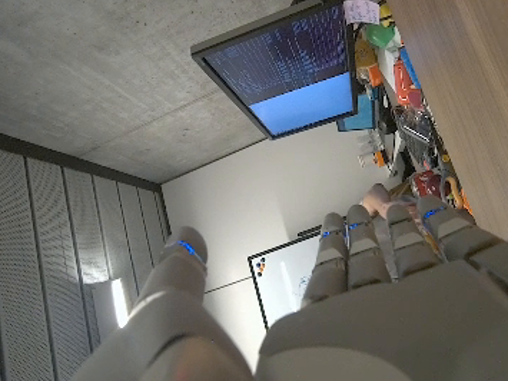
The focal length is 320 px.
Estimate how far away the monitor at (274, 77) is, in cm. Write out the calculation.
Actual size ≈ 36.9 cm
Edge pixels: (228, 95), (353, 49)
Apparent size = √((353 − 228)² + (95 − 49)²) = 133 px
Distance from the camera = focal length × actual size ÷ apparent size = 320 × 36.9 ÷ 133 = 88.8 cm
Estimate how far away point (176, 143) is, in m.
2.092
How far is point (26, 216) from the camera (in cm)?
148.9
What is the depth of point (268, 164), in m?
2.369
